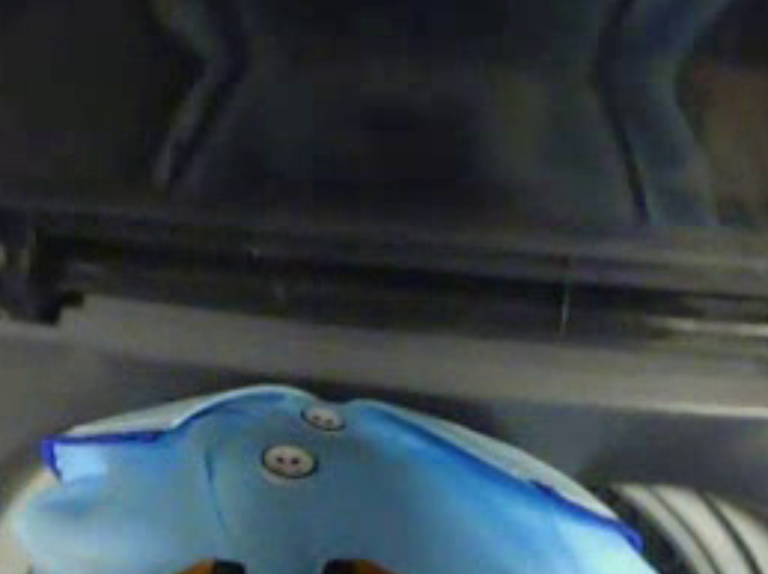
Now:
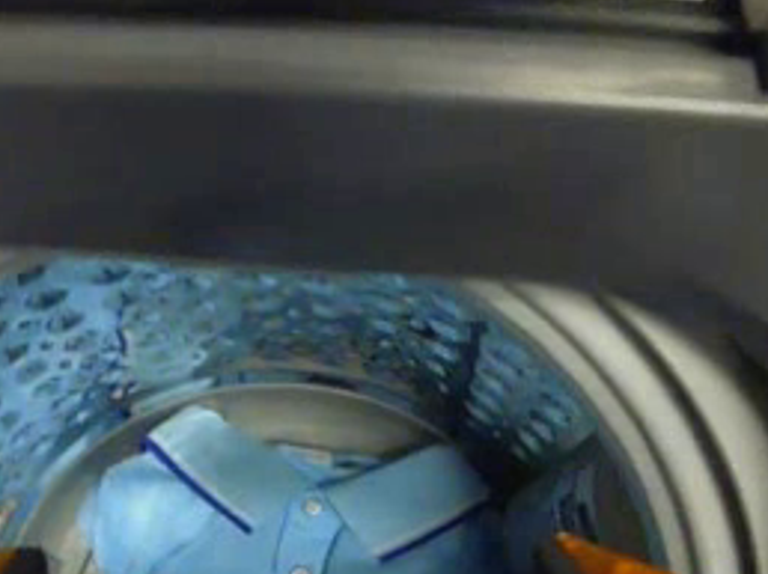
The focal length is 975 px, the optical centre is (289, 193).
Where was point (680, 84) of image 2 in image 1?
[749, 392]
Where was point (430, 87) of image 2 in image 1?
[594, 395]
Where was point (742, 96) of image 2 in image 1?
out of view
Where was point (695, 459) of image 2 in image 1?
out of view
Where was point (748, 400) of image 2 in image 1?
out of view
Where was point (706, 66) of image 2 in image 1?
out of view
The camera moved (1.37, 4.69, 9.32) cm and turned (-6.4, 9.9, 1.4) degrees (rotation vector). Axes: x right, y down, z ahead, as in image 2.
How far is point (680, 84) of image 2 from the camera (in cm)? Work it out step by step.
Match in image 1: (749, 392)
Lens distortion: too large to triangulate
Depth ≈ 13.8 cm
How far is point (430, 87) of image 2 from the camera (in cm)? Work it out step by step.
Match in image 1: (594, 395)
Lens distortion: too large to triangulate
Depth ≈ 14.4 cm
